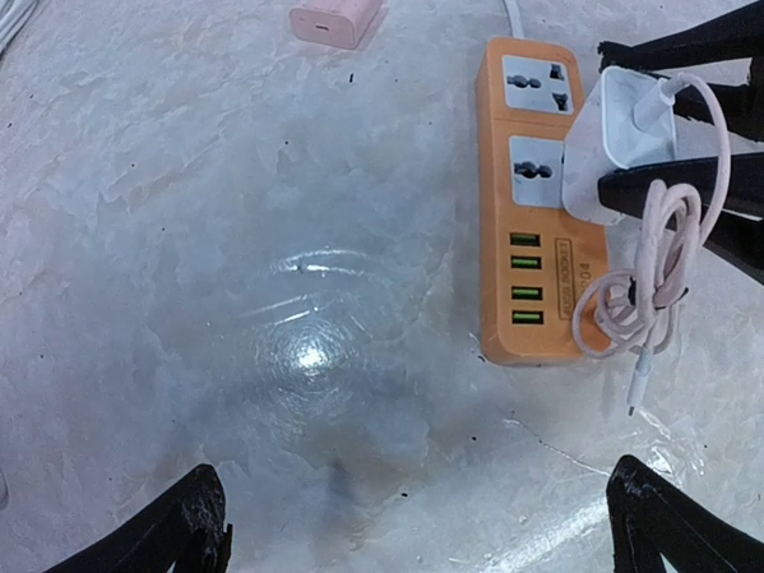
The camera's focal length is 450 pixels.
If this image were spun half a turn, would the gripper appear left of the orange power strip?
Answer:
no
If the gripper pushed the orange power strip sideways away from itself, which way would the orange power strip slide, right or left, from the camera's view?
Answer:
right
